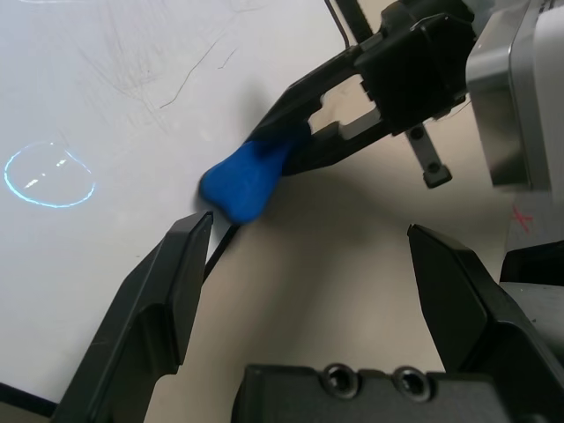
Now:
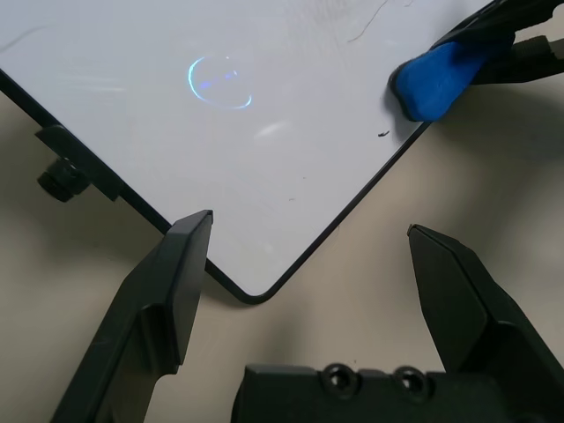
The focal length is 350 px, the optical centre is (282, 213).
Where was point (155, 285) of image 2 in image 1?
on the gripper
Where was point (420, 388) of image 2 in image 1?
on the gripper
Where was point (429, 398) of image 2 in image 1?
on the gripper
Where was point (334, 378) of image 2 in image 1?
on the gripper
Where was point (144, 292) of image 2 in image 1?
on the gripper
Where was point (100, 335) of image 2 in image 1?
on the gripper
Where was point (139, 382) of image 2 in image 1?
on the gripper
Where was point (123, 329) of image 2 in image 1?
on the gripper
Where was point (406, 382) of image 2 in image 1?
on the gripper
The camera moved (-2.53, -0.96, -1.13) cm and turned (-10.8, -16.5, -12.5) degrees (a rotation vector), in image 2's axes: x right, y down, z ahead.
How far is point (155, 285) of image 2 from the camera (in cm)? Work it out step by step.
In image 1: it moves with the camera, so can't triangulate
Depth ≈ 8.2 cm
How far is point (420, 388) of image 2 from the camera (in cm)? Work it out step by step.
In image 1: it moves with the camera, so can't triangulate
Depth ≈ 6.1 cm
